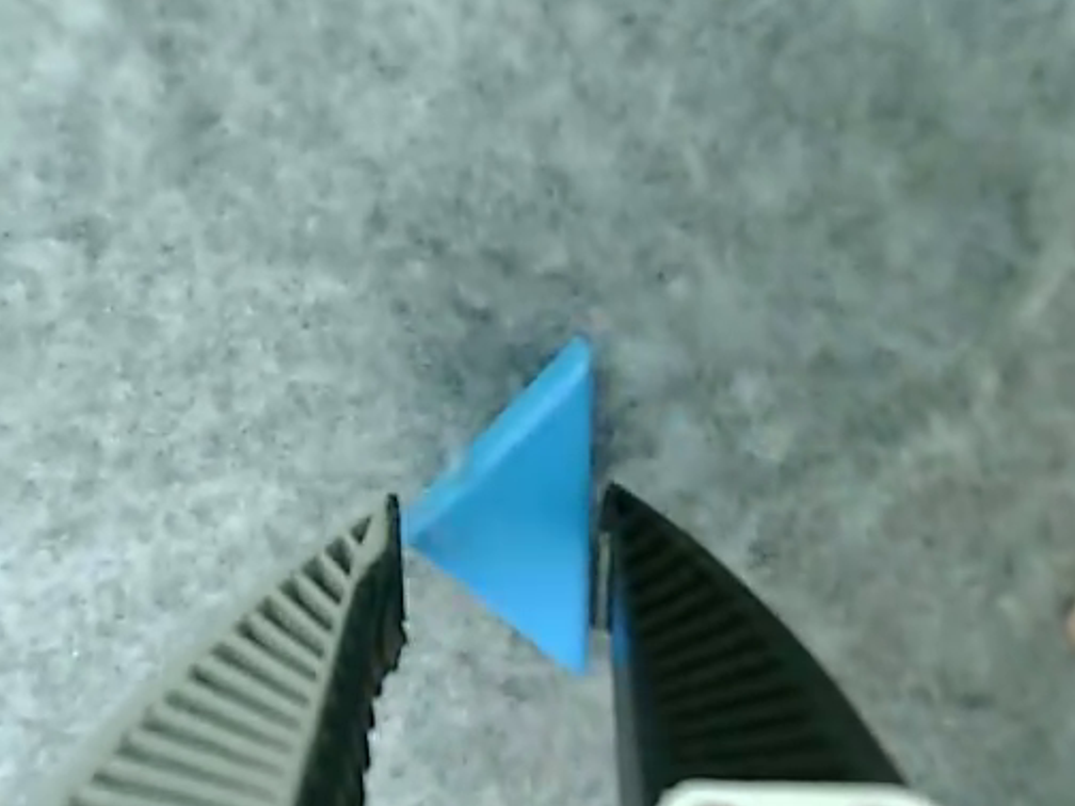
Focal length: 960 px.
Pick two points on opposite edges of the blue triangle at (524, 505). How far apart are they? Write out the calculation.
Physical size ~ 2.6 cm
Opposite edges: (410, 504), (592, 506)
Size in pixels = sqrt((592 - 410)**2 + (506 - 504)**2) = 182 px
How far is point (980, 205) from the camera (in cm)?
12.5
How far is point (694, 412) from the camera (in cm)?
13.3
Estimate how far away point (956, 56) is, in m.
0.119
